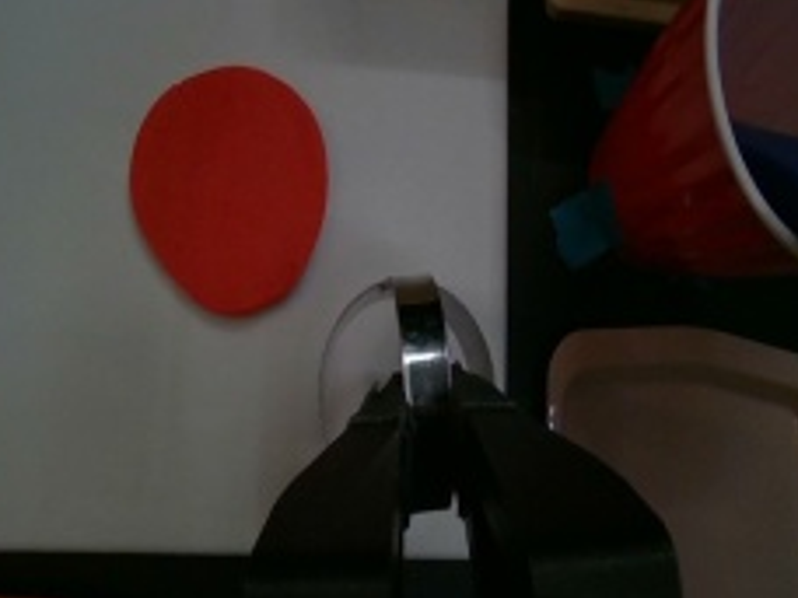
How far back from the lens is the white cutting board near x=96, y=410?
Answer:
~21.3 cm
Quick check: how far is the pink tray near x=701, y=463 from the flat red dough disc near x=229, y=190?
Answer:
~22.0 cm
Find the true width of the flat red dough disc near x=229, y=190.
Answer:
~7.7 cm
